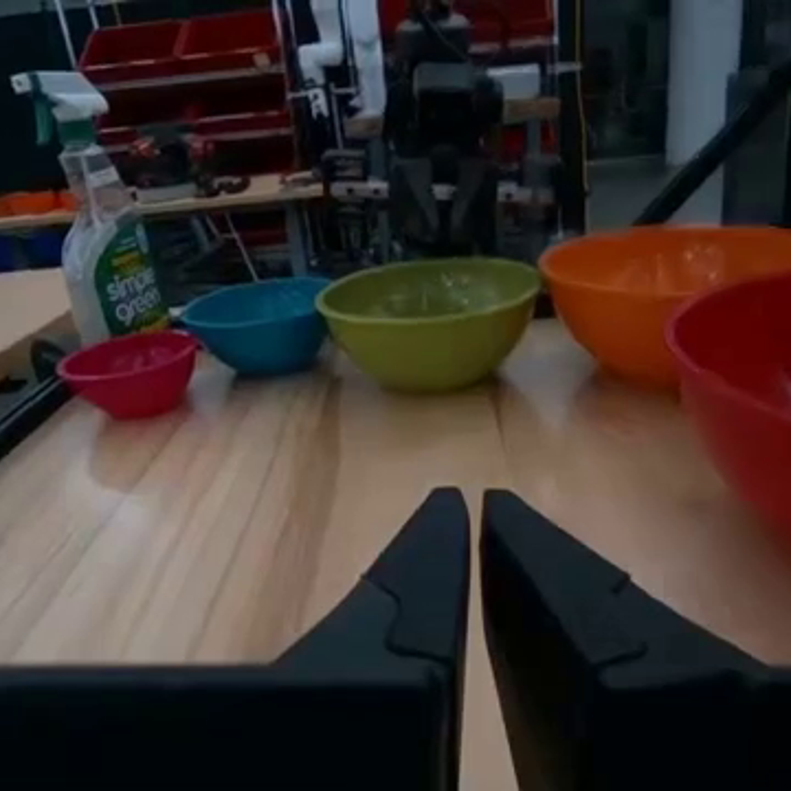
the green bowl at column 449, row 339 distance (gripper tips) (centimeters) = 44.8
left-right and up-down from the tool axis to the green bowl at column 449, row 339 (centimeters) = 0.9 right / 8.8 down
